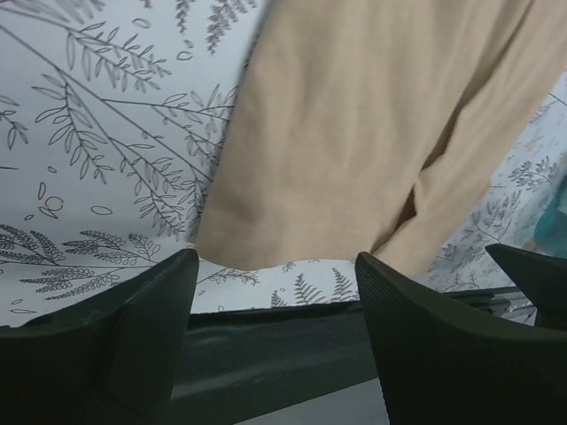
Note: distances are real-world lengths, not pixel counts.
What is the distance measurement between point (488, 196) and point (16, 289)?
13.48 inches

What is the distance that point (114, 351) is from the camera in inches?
2.95

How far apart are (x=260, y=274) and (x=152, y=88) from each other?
12.4 centimetres

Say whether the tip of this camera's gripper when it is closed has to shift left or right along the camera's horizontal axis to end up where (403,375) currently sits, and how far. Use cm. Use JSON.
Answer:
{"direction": "right", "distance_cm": 3.4}

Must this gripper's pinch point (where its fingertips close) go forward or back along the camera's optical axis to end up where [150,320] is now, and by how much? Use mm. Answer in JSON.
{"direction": "back", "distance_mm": 55}

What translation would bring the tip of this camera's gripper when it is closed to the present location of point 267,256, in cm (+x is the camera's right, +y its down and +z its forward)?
(-0.4, 0.5, 4.8)

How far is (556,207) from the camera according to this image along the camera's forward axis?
15.68 inches

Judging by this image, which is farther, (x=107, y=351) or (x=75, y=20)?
(x=75, y=20)

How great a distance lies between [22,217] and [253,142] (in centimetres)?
9.4

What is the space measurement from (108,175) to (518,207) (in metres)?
0.39

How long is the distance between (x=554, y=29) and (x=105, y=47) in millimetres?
266

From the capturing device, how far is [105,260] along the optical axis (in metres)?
0.15

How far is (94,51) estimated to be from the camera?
0.359 feet

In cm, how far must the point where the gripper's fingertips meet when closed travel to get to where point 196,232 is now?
4.3

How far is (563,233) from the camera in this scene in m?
0.41

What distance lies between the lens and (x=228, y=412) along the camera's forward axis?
282 mm

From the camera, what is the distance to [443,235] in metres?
0.29

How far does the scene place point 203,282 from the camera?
0.19 meters

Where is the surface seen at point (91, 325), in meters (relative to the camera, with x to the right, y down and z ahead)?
(-0.037, 0.022, 0.068)

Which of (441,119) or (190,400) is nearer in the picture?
(441,119)

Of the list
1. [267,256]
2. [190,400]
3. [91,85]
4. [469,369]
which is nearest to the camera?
[469,369]

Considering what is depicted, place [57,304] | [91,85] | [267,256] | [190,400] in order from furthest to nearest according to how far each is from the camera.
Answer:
1. [190,400]
2. [267,256]
3. [57,304]
4. [91,85]

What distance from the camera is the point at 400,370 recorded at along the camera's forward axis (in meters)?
0.09

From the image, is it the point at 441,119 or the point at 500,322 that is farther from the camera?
the point at 441,119

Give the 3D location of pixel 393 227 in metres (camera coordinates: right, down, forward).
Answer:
(0.086, 0.009, 0.254)

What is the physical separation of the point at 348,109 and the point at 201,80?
77mm

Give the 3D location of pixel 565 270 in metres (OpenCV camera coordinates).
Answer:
(0.232, 0.044, 0.276)
